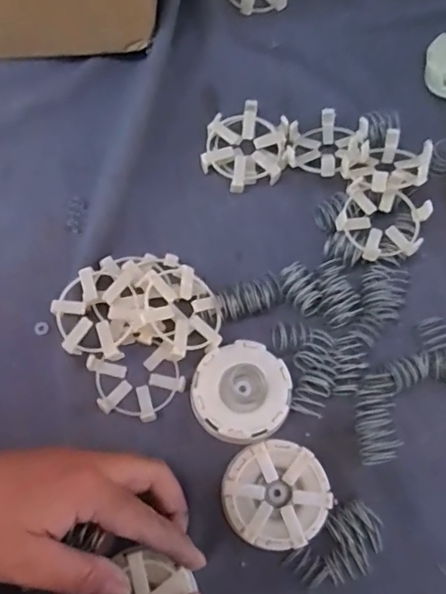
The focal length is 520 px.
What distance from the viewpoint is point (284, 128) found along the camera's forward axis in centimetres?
41.8

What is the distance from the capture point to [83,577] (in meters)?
0.26

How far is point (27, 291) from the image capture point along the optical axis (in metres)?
0.37

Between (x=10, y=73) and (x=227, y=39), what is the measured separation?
177 millimetres

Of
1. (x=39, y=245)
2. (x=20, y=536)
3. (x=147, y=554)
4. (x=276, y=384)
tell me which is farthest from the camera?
(x=39, y=245)

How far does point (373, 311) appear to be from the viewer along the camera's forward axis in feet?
1.17

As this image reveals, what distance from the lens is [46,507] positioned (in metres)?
0.25

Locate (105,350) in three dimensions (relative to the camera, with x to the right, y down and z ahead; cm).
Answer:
(-7.5, 3.5, 33.0)

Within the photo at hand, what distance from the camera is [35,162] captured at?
40.2 cm

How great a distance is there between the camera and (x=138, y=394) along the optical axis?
34.9cm

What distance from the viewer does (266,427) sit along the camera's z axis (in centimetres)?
32.8

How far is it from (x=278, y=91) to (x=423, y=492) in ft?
1.08

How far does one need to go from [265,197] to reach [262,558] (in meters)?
0.26

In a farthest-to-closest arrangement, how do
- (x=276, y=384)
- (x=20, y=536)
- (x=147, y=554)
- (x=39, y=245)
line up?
(x=39, y=245), (x=276, y=384), (x=147, y=554), (x=20, y=536)

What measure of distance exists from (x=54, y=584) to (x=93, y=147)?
0.30 metres

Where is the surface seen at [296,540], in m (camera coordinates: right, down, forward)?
(0.044, 0.146, 0.299)

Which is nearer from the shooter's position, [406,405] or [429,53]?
[406,405]

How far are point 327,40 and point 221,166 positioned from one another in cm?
15.5

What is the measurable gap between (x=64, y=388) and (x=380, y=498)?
0.22 metres

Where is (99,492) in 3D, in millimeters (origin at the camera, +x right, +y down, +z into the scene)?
(-66, 105, 270)

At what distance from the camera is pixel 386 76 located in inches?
17.81

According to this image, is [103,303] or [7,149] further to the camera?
[7,149]

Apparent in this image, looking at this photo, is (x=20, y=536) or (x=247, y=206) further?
(x=247, y=206)
